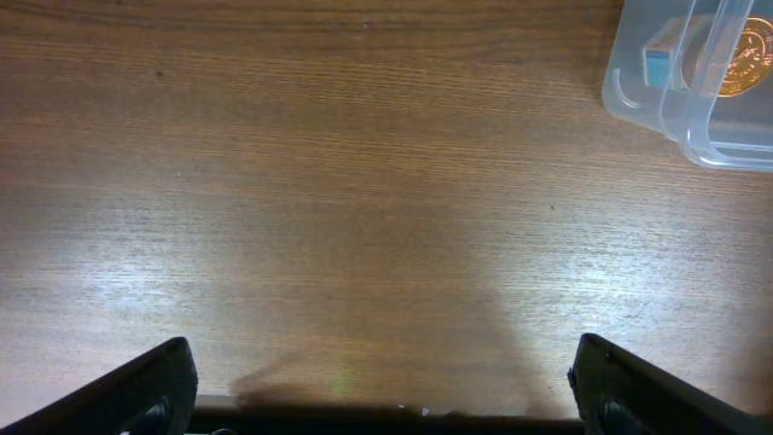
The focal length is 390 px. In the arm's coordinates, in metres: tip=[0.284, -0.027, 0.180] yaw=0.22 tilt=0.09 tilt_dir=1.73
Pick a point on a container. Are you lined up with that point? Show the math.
Container: at (689, 85)
Where the gripper would land: (385, 168)
Gap right in the picture ≈ 0.129 m
Gap up in the picture ≈ 0.061 m
Picture right, in the arm's axes = (cos(yaw), sin(yaw)) = (cos(0.22), sin(0.22)) = (0.976, 0.218)
Picture up, in the arm's axes = (-sin(yaw), cos(yaw)) = (-0.218, 0.976)
Move = gap right × picture right + gap up × picture up = 0.129 × (0.976, 0.218) + 0.061 × (-0.218, 0.976) = (0.113, 0.088) m
New position = tip + move = (0.284, -0.027) + (0.113, 0.088) = (0.397, 0.061) m
Distance to move = √(0.113² + 0.088²) = 0.143 m
Lined up (within 0.02 m)? 0.143 ≥ 0.02, so no
